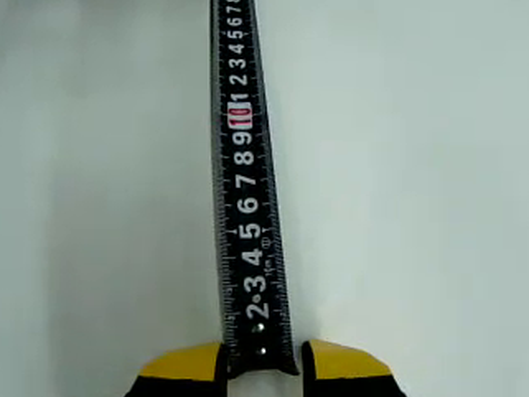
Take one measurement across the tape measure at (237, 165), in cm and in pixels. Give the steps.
Physical size ~ 2.3 cm
Edges: (214, 168), (271, 161)
Size in the image = sqrt((271 - 214)**2 + (168 - 161)**2) = 57 px
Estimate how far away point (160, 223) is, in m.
0.14
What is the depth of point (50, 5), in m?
0.20
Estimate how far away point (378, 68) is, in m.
0.17
